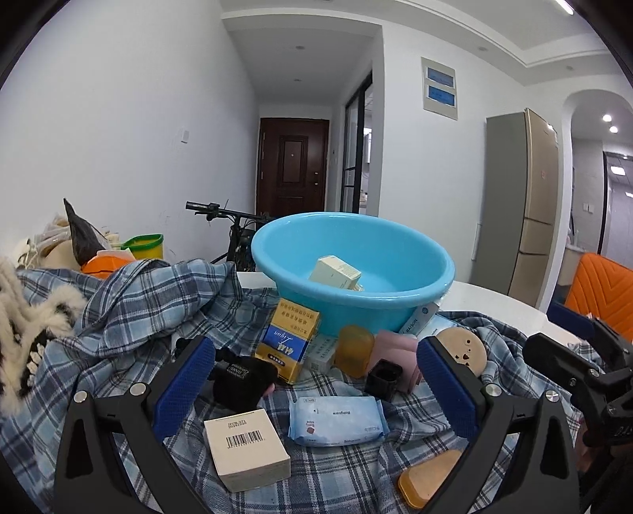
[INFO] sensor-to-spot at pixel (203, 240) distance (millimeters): 1683
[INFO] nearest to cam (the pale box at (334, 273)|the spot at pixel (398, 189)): pale box at (334, 273)
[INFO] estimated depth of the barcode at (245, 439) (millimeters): 134
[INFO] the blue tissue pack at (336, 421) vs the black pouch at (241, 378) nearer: blue tissue pack
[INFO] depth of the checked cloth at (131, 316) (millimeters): 193
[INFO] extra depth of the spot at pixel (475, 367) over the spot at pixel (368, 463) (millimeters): 79
